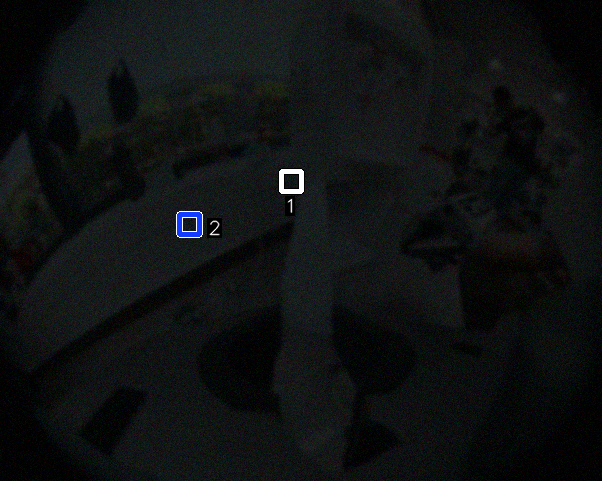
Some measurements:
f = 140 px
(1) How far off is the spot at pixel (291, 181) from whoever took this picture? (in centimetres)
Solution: approximately 56.5 cm
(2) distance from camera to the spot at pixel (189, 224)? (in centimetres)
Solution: approximately 38.7 cm
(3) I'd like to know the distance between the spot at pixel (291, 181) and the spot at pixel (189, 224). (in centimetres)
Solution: approximately 41.1 cm
